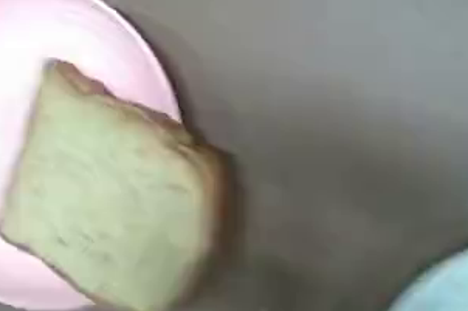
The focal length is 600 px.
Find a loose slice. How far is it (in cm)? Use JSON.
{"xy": [113, 209], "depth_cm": 32.5}
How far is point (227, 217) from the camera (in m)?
0.358
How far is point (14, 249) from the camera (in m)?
0.386
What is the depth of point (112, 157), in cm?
32.4
